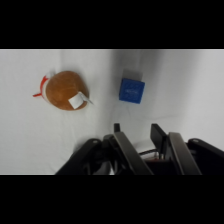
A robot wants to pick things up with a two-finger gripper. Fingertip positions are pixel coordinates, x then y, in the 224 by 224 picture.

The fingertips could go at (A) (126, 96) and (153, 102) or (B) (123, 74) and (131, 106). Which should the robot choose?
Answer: B

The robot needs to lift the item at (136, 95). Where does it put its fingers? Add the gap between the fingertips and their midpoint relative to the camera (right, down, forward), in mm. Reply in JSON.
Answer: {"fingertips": [[116, 87], [144, 93]], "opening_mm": 77, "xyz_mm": [50, -63, 330]}

